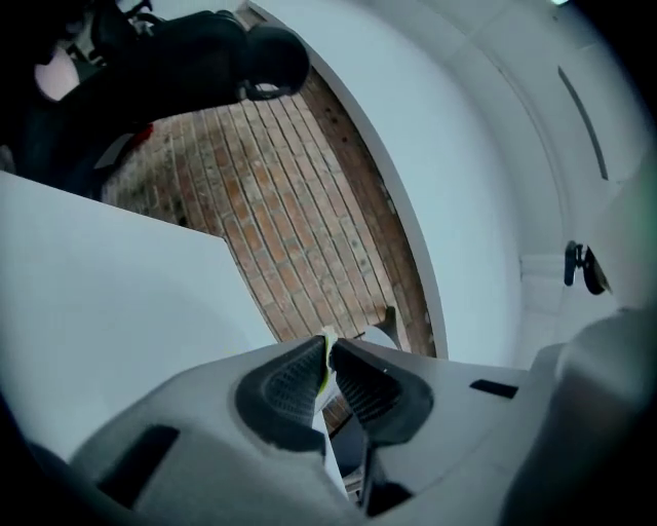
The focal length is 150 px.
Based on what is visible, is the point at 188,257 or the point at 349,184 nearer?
the point at 188,257

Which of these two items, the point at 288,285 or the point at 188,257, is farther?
the point at 288,285

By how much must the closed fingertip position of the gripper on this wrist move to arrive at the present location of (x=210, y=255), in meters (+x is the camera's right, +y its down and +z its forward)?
(-0.329, -0.071, 0.258)

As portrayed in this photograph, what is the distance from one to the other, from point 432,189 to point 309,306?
724mm

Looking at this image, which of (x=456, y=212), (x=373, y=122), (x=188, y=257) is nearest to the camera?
(x=188, y=257)

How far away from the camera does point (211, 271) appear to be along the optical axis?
13.58 inches

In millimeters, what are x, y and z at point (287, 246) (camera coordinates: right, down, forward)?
(-149, -59, 570)

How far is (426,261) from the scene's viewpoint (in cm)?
59.3

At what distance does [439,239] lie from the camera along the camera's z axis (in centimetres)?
57.8

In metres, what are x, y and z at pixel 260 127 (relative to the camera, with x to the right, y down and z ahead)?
(-0.292, -0.582, 0.516)

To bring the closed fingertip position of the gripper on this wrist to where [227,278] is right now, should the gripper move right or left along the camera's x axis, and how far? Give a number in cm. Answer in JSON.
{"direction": "left", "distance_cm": 30.9}

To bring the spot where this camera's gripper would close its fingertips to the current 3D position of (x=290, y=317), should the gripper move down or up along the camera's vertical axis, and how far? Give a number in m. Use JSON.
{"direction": "down", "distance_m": 0.168}

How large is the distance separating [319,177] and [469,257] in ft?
2.765

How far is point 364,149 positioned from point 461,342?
1161mm

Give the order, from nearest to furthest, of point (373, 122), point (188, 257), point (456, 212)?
point (188, 257) → point (373, 122) → point (456, 212)

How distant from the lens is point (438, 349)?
2.295 feet

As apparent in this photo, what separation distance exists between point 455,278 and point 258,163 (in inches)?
39.64

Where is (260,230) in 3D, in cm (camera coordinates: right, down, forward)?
(-25.0, -11.6, 54.3)

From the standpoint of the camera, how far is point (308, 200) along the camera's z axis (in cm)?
58.3

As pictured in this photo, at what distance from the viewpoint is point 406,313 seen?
71.5cm

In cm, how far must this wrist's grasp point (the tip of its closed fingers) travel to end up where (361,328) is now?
61.8

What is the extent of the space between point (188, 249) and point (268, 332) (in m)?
0.405

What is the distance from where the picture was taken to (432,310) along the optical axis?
0.662 metres

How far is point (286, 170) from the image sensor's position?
1.826 feet

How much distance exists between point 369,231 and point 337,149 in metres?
0.399

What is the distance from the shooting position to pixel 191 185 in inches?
18.21

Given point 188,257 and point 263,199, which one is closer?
point 188,257
